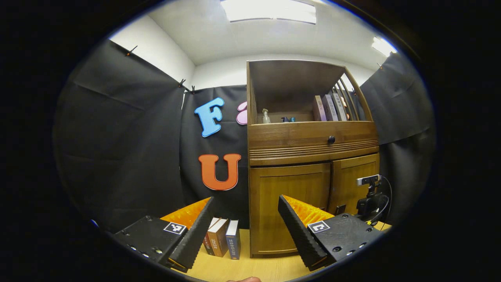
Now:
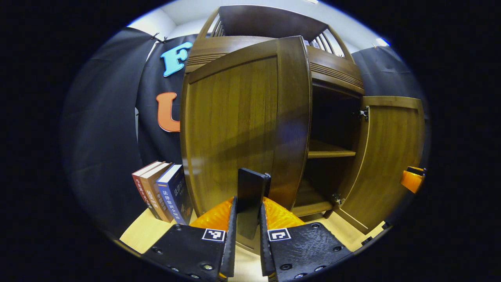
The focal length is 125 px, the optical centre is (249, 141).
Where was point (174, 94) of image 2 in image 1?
[216, 157]
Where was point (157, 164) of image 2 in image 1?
[216, 220]
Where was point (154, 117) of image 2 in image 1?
[198, 176]
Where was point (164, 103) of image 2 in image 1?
[207, 164]
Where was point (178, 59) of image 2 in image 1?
[214, 119]
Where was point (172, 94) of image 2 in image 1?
[214, 157]
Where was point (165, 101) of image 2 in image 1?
[208, 162]
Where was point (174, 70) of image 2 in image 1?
[212, 131]
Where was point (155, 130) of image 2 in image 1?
[200, 187]
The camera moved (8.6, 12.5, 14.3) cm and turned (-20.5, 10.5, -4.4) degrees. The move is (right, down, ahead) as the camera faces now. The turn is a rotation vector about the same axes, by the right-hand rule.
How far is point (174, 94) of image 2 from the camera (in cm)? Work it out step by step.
In image 1: (216, 157)
Lens distortion: too large to triangulate
Depth by eye ≈ 59.2 cm
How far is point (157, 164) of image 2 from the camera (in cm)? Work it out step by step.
In image 1: (216, 220)
Lens distortion: too large to triangulate
Depth by eye ≈ 37.0 cm
